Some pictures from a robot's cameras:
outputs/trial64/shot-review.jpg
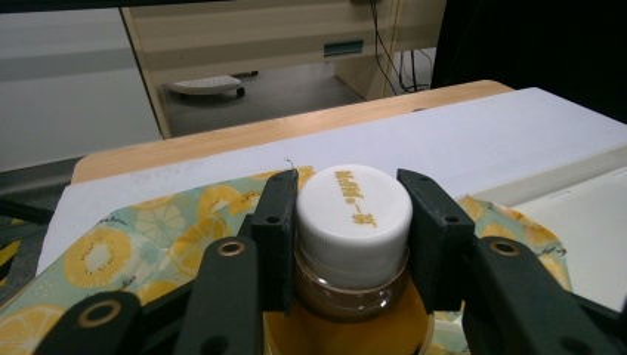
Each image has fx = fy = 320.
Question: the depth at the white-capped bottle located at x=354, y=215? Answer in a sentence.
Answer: In camera coordinates, the white-capped bottle located at x=354, y=215 has a depth of 83 millimeters.

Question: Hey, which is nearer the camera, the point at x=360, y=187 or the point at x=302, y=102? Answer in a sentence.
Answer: Of the point at x=360, y=187 and the point at x=302, y=102, the camera is closer to the point at x=360, y=187.

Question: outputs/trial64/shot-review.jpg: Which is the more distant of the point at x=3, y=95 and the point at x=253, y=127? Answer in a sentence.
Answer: As for the point at x=3, y=95 and the point at x=253, y=127, the farther away is the point at x=3, y=95.

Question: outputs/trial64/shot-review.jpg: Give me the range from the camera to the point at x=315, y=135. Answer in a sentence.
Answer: From where the picture was taken, the point at x=315, y=135 is about 473 millimeters away.

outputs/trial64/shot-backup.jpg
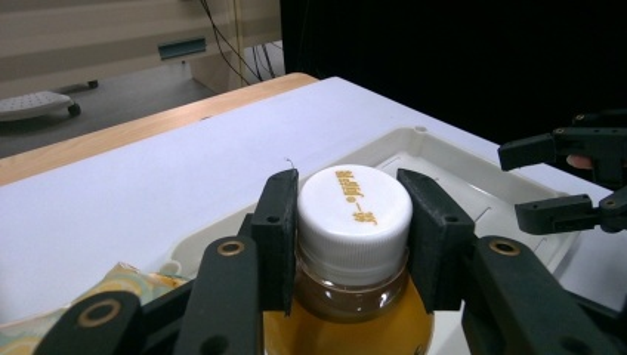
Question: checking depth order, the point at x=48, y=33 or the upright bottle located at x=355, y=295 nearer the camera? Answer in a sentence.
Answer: Looking at the point at x=48, y=33 and the upright bottle located at x=355, y=295, the camera sits closer to the upright bottle located at x=355, y=295.

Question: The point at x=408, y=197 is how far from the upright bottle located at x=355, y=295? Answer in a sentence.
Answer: The 3D distance between the upright bottle located at x=355, y=295 and the point at x=408, y=197 comes to 30 millimeters.

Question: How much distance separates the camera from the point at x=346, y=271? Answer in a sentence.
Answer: From the viewpoint of this photo, the point at x=346, y=271 is 82 millimeters away.

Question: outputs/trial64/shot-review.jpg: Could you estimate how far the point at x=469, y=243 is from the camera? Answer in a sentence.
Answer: The point at x=469, y=243 lies at roughly 73 millimeters from the camera.

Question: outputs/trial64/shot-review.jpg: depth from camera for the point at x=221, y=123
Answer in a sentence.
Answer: The z-distance from the camera to the point at x=221, y=123 is 1668 millimeters.

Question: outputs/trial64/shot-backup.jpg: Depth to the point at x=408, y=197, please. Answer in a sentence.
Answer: Along the camera's viewing axis, the point at x=408, y=197 is 90 millimeters out.

